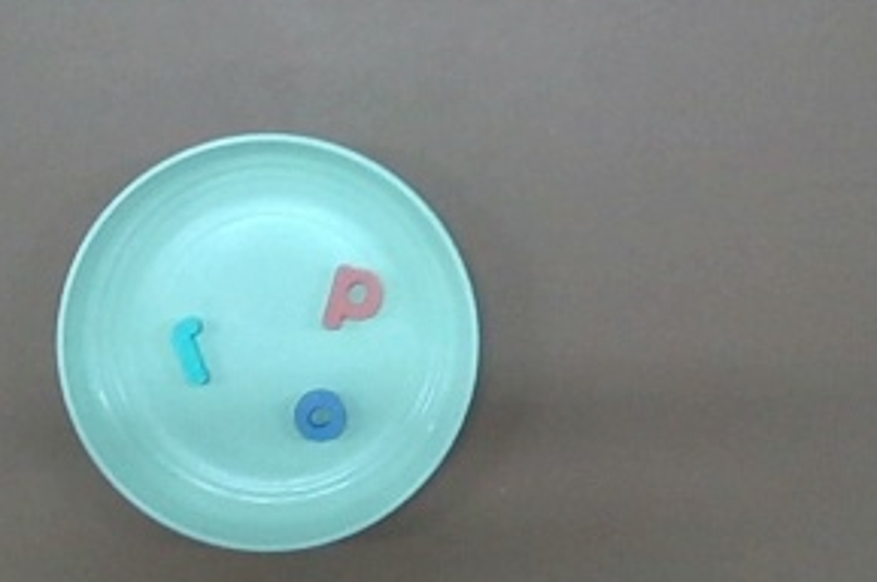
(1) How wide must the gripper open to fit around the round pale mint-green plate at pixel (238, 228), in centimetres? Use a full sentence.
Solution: The physical width of the round pale mint-green plate at pixel (238, 228) comes out to 19.6 cm.
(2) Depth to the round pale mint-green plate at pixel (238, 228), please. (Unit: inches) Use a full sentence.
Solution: From where the picture was taken, the round pale mint-green plate at pixel (238, 228) is about 22.4 in away.
